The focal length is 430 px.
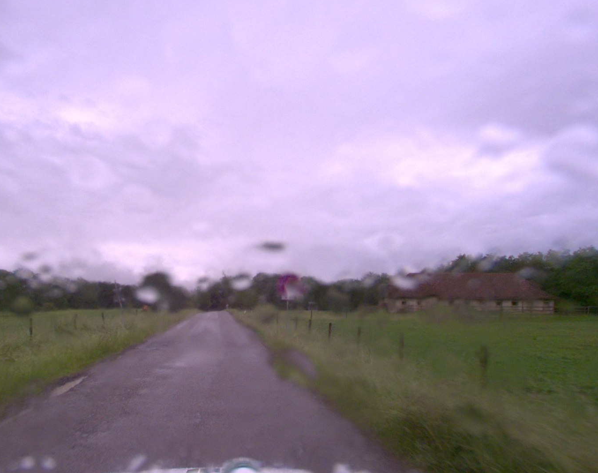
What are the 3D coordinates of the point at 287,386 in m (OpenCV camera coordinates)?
(-0.27, 2.88, 8.19)

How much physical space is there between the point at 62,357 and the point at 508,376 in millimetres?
11153

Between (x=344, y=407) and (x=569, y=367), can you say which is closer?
(x=344, y=407)

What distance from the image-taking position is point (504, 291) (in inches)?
3397

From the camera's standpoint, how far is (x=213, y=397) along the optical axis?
672cm

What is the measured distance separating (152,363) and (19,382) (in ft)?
13.2

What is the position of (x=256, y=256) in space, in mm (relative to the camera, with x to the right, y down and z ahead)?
(-2117, 899, 19753)

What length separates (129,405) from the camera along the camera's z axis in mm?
5991

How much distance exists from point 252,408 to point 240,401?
0.38m

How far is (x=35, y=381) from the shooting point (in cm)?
717

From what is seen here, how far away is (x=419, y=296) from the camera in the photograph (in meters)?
82.3

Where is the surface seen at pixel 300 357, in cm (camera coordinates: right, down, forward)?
(-4, 331, 1184)

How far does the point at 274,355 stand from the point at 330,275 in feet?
22.3

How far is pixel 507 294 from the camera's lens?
280 ft

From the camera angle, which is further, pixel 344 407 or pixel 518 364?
pixel 518 364

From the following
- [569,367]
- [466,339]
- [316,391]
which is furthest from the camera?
[466,339]

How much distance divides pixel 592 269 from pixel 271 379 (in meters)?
91.5

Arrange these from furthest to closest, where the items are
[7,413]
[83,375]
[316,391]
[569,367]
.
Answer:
[569,367] → [83,375] → [316,391] → [7,413]

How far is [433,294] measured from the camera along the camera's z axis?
272ft

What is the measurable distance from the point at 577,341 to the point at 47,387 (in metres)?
24.9

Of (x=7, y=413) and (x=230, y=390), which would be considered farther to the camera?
(x=230, y=390)

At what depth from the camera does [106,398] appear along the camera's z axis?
6.44 meters

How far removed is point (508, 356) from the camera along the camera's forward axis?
1695 centimetres
